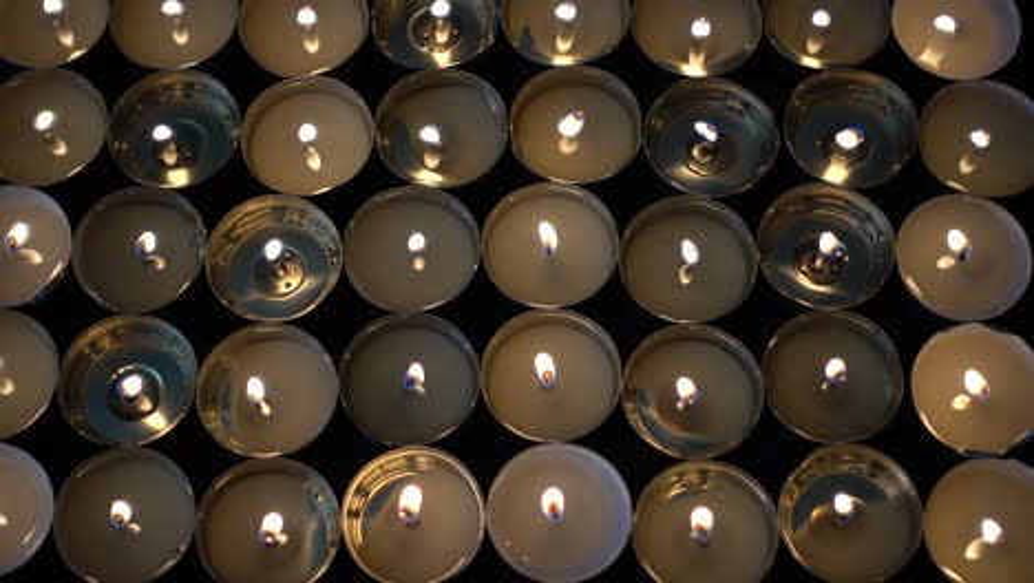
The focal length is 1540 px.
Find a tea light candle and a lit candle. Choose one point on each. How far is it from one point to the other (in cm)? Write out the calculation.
Tea light candle: pixel (692, 391), depth ≈ 41.6 cm
Lit candle: pixel (266, 391), depth ≈ 41.5 cm
Offset in the image plane ≈ 11.5 cm
Depth offset = 41.6 − 41.5 = 0.1 cm
Distance = √(offset in the image plane² + depth offset²) = √(11.5² + 0.1²) = 11.5 cm
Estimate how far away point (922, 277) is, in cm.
42.6
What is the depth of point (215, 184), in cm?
43.3
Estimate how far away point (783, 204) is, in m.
0.43
